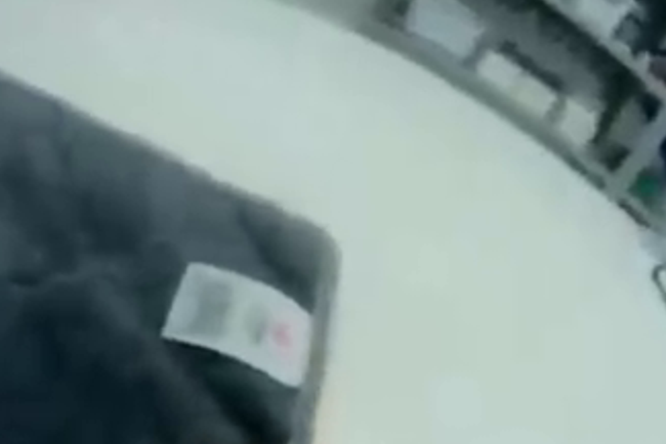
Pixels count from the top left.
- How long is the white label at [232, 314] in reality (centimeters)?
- 5.1 cm
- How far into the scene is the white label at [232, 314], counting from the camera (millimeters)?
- 152 mm
